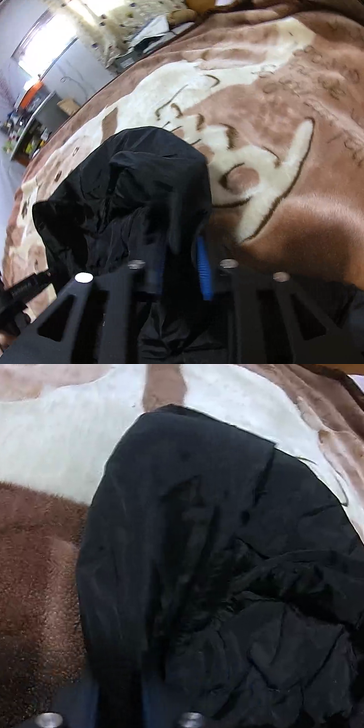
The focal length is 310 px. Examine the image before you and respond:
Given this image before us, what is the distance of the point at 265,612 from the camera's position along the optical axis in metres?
0.196

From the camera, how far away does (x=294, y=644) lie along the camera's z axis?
0.628 ft

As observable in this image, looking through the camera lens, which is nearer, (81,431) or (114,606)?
(114,606)

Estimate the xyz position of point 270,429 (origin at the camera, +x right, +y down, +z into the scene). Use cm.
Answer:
(12.6, -16.2, 39.7)

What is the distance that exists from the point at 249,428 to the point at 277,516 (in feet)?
0.668

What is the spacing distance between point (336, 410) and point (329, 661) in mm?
690

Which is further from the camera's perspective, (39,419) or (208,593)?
(39,419)

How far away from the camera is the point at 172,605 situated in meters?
0.154

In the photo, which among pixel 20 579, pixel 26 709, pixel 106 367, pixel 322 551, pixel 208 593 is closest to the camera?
pixel 26 709

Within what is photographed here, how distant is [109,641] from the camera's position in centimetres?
11.3

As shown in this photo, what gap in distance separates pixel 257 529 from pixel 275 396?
382 mm

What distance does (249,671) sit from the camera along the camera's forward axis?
173mm

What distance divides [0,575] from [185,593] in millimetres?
100

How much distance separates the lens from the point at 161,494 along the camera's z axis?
156 millimetres

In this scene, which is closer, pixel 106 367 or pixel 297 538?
pixel 297 538

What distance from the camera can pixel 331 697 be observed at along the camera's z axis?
0.587ft

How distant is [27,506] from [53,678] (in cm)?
10.2

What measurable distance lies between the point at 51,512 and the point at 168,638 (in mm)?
101

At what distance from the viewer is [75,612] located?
15.5 centimetres

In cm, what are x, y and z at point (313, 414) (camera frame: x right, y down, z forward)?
(27.2, -26.4, 54.1)

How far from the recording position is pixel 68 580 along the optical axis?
0.161 metres

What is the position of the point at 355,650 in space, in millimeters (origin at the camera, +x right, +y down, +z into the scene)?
(141, 75, 206)

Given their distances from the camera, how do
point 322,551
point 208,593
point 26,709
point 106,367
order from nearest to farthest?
point 26,709 → point 208,593 → point 322,551 → point 106,367
